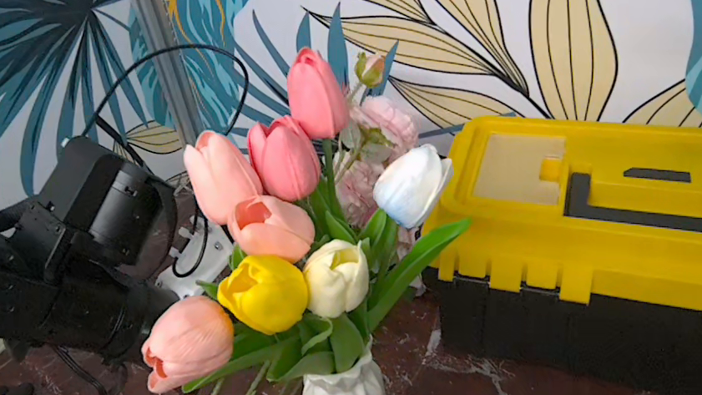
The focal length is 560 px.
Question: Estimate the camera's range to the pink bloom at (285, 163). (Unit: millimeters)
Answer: 300 mm

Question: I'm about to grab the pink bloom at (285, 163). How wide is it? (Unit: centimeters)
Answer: 3 cm

